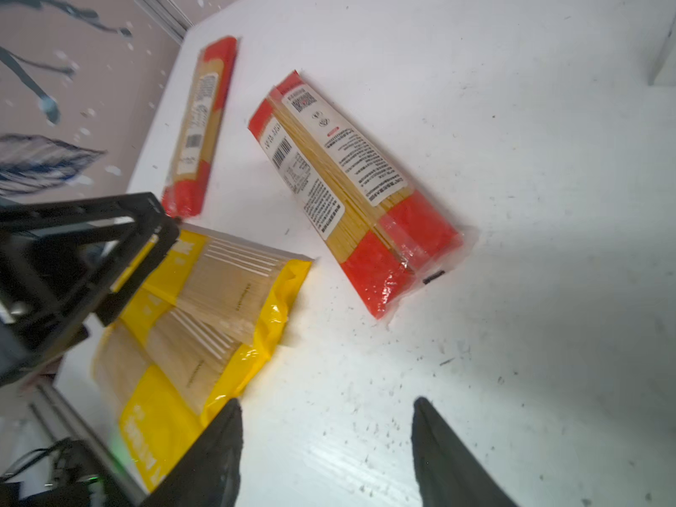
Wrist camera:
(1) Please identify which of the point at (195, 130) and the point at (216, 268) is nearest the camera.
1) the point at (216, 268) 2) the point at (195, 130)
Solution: 1)
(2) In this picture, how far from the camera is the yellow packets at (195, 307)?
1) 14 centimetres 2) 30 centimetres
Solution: 2)
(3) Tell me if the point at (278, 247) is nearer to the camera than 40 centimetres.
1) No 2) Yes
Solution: 2)
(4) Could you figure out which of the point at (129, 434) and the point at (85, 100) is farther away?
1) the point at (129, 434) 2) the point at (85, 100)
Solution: 2)
